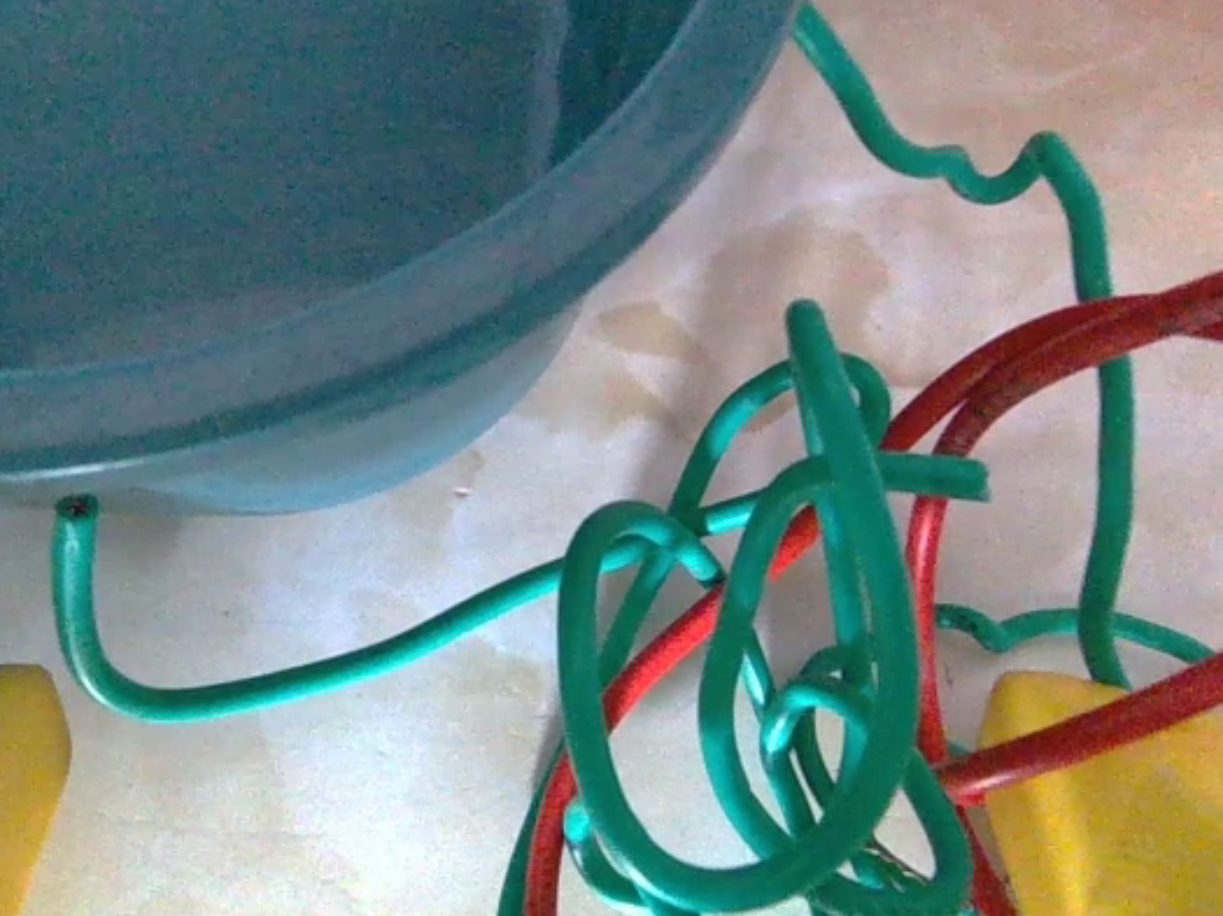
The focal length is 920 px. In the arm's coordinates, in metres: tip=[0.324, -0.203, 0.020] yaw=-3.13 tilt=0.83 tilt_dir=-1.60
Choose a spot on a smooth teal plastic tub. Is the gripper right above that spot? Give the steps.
Smooth teal plastic tub: at (224, 150)
Going straight down, the gripper lands at: (514, 722)
Error right in the picture: about -0.040 m
Error up in the picture: about 0.073 m
Picture right, in the arm's axes = (cos(yaw), sin(yaw)) = (cos(-3.13), sin(-3.13)) = (-1.000, -0.012)
Picture up, in the arm's axes = (-sin(yaw), cos(yaw)) = (0.012, -1.000)
Move = error right * picture right + error up * picture up = -0.040 * (-1.000, -0.012) + 0.073 * (0.012, -1.000) = (0.041, -0.073) m
Goal = tip + move = (0.324, -0.203) + (0.041, -0.073) = (0.365, -0.276) m
Length of the move = sqrt(0.041^2 + (-0.073)^2) = 0.084 m
Lined up (within 0.02 m)? 0.084 >= 0.02, so no
